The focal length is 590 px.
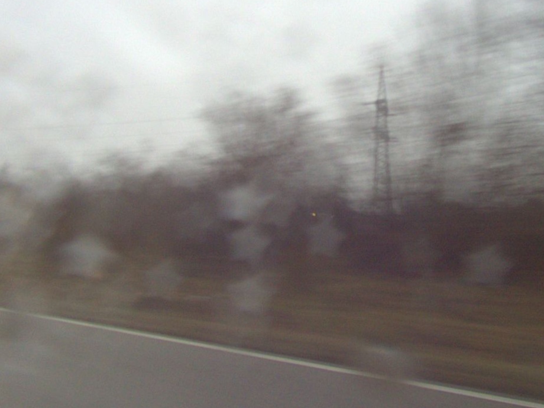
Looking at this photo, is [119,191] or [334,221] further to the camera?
[119,191]

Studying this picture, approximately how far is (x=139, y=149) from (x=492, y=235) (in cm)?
1213

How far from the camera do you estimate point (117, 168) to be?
19.5m

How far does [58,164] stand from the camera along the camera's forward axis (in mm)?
22936

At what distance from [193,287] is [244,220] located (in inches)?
72.6

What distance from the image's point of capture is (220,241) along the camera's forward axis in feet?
45.3

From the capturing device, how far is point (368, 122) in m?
12.8

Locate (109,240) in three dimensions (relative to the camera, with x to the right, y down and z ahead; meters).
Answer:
(-4.82, 1.05, 17.59)

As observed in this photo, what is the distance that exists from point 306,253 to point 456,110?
4651 mm

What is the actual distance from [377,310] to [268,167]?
17.5 ft

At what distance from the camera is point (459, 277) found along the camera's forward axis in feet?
31.6

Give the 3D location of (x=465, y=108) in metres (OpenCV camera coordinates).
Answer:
(3.86, -1.86, 11.78)

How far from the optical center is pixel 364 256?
1118 centimetres

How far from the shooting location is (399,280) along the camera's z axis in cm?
1028

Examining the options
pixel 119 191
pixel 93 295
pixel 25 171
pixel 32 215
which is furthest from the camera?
pixel 25 171

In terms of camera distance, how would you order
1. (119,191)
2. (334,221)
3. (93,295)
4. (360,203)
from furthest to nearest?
(119,191) > (93,295) > (334,221) > (360,203)

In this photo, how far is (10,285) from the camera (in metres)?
17.9

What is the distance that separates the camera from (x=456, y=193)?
9.76 m

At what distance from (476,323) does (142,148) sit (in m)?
12.6

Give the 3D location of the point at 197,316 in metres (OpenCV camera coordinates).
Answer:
(-1.46, 2.13, 11.49)

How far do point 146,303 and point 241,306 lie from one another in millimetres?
2804

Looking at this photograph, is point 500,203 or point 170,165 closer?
point 500,203

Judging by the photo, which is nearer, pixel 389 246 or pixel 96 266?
pixel 389 246
